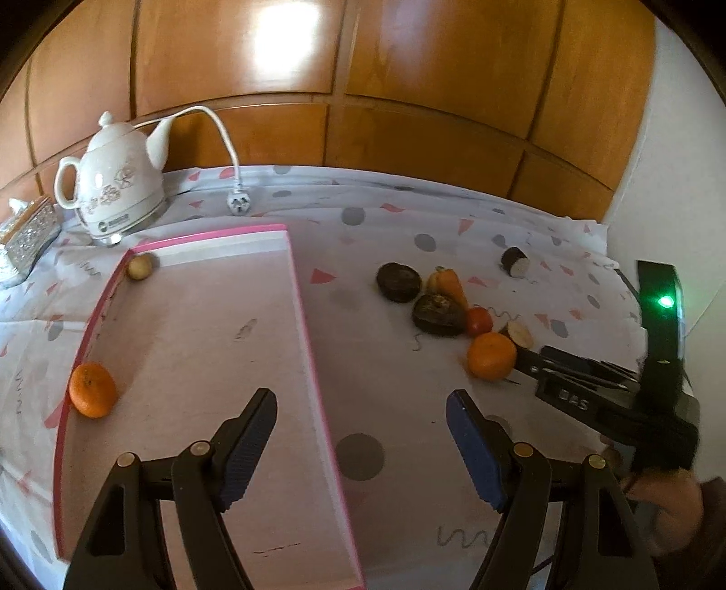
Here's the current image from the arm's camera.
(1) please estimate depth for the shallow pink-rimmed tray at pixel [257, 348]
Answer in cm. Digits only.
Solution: 19.3
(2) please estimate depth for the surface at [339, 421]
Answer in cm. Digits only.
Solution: 16.8
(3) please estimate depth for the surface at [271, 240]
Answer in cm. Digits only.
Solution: 26.8
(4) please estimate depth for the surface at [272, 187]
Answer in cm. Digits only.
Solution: 40.1
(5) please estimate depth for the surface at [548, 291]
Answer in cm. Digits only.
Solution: 32.6
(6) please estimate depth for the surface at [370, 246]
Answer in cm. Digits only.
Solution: 31.8
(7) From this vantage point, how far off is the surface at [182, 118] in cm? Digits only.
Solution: 31.0
